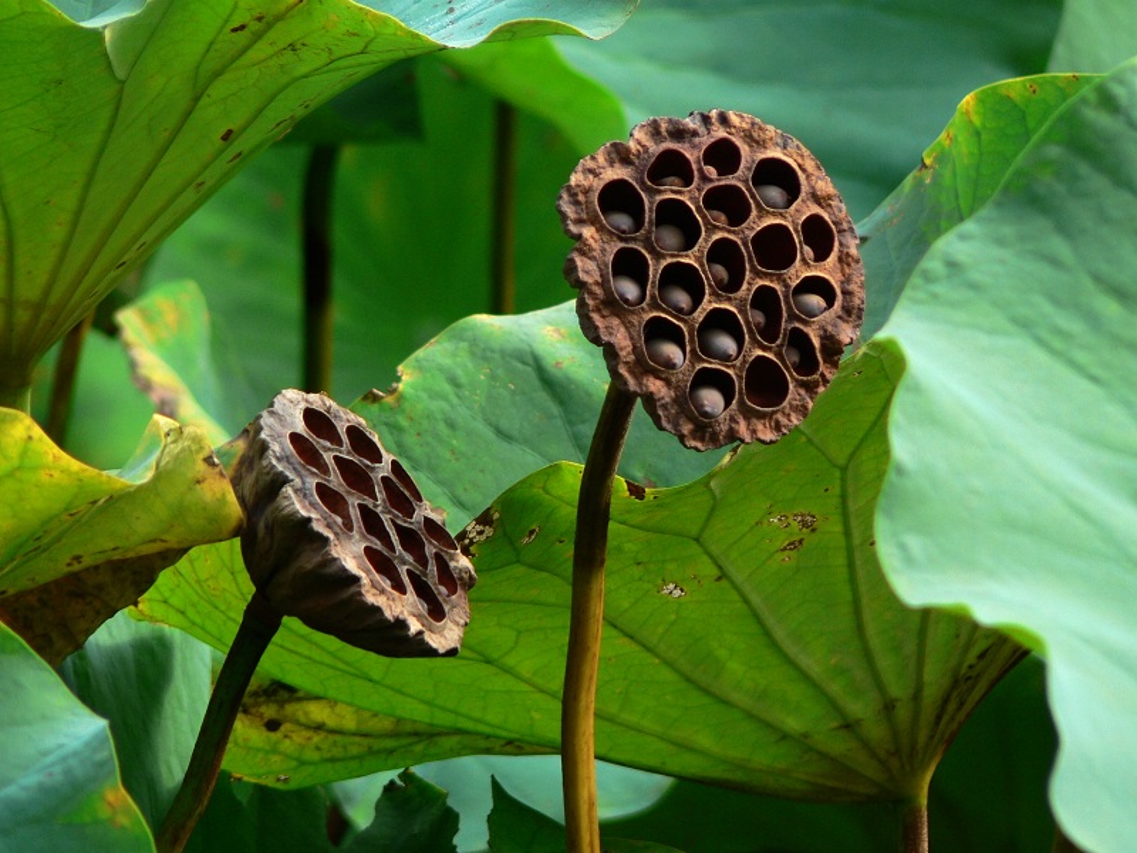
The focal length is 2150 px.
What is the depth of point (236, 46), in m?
0.76
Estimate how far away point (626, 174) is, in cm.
63.7
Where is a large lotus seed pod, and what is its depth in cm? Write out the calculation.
Location: (714, 275)
Endpoints: (654, 118), (779, 437)
Apparent size = sqrt((779 - 654)**2 + (437 - 118)**2) = 343 px
Physical size ~ 10.2 cm
Distance from the camera = focal length * physical size / apparent size = 2150 * 10.2 / 343 = 63.9 cm
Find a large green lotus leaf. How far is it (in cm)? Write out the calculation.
Location: (681, 621)
Endpoints: (148, 614), (1001, 636)
Apparent size = sqrt((1001 - 148)**2 + (636 - 614)**2) = 853 px
Physical size ~ 31.2 cm
Distance from the camera = focal length * physical size / apparent size = 2150 * 31.2 / 853 = 78.6 cm
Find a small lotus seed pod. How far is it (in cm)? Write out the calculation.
Location: (347, 532)
Endpoints: (256, 418), (444, 654)
Apparent size = sqrt((444 - 256)**2 + (654 - 418)**2) = 302 px
Physical size ~ 9.2 cm
Distance from the camera = focal length * physical size / apparent size = 2150 * 9.2 / 302 = 65.5 cm
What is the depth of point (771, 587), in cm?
77.3
